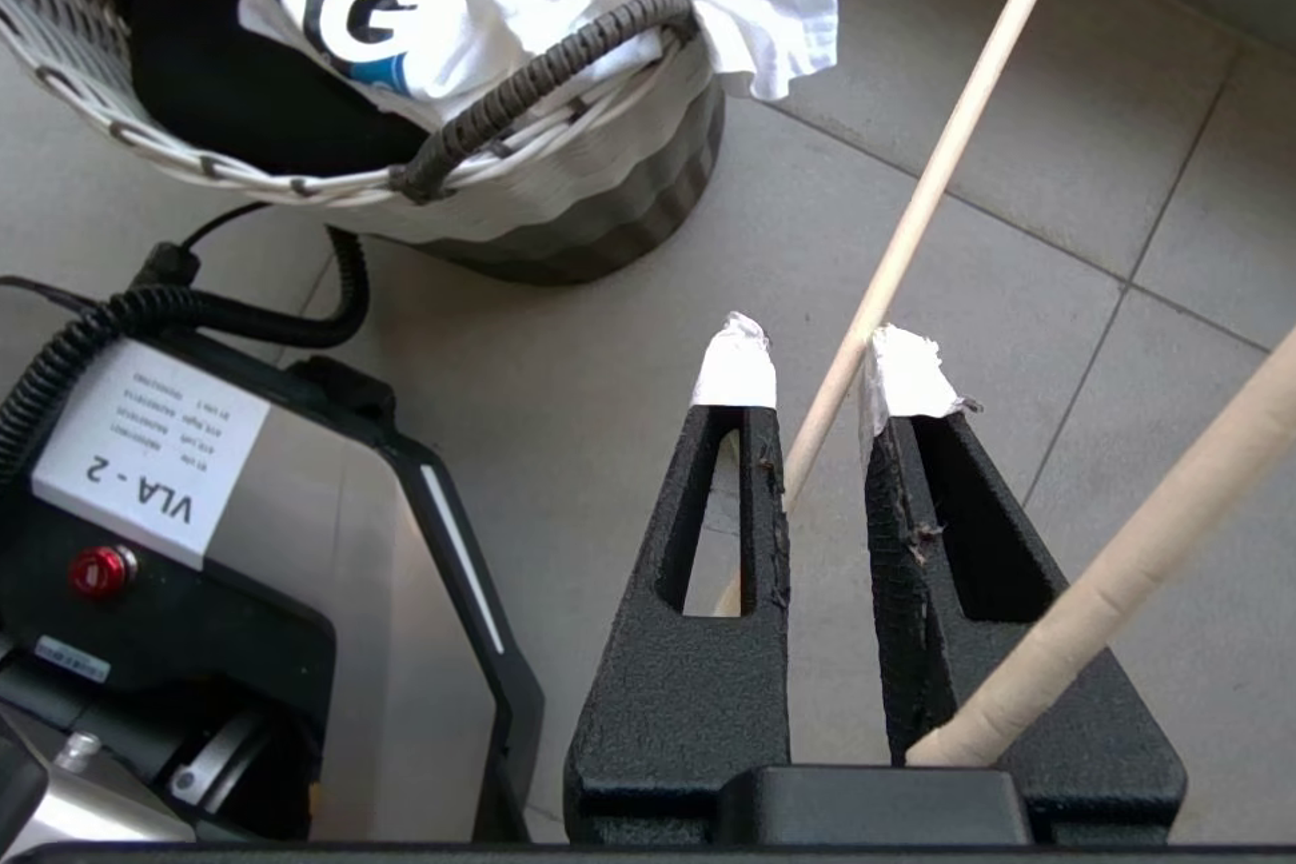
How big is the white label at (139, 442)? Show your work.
Physical span ≈ 10.0 cm
Edges: (65, 409), (234, 486)
Span in pixels = √((234 − 65)² + (486 − 409)²) = 186 px
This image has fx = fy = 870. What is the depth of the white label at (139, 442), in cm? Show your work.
Distance from the camera = focal length × physical span ÷ span in pixels = 870 × 10.0 ÷ 186 = 46.8 cm
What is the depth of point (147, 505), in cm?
45.8
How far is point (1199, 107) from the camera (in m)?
0.712
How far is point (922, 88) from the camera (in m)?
0.716
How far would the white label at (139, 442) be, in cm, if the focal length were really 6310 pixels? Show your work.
Distance from the camera = focal length × physical span ÷ span in pixels = 6310 × 10.0 ÷ 186 = 339.2 cm
